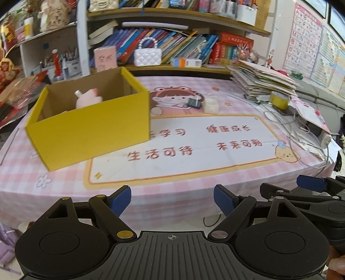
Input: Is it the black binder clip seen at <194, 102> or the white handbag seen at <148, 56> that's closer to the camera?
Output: Measured from the camera, the closer of the black binder clip seen at <194, 102> and the white handbag seen at <148, 56> is the black binder clip.
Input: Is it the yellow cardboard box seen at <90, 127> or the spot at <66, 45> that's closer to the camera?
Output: Measured from the camera, the closer of the yellow cardboard box seen at <90, 127> and the spot at <66, 45> is the yellow cardboard box seen at <90, 127>.
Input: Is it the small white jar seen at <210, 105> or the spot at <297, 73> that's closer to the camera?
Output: Measured from the camera, the closer of the small white jar seen at <210, 105> and the spot at <297, 73> is the small white jar seen at <210, 105>.
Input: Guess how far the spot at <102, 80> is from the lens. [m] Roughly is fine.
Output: The distance from the camera to the spot at <102, 80> is 0.40 metres.
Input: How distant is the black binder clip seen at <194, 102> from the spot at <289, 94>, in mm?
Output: The actual distance between the spot at <289, 94> and the black binder clip seen at <194, 102> is close to 498 millimetres.
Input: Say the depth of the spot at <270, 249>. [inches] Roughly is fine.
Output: Along the camera's viewing axis, the spot at <270, 249> is 2 inches out.
